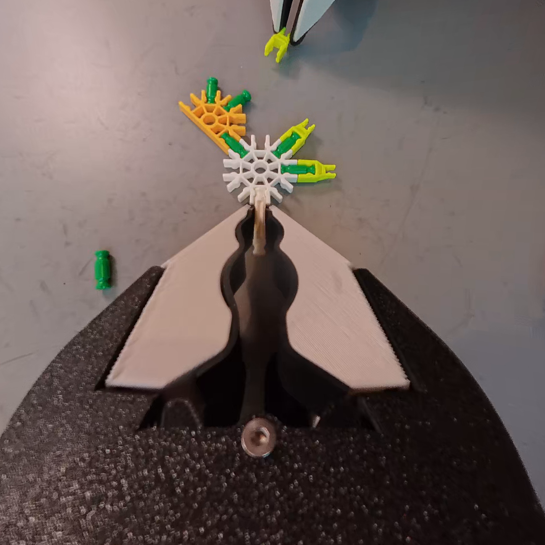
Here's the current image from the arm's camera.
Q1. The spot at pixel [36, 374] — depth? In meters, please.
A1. 0.134 meters

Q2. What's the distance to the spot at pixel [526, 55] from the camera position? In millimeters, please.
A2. 180 millimeters

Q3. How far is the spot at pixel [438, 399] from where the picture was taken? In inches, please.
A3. 2.6 inches

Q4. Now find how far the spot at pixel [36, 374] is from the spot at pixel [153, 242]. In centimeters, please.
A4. 7.4 centimeters

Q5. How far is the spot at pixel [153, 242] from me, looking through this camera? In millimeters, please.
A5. 147 millimeters

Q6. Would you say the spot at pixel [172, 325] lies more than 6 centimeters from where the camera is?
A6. yes

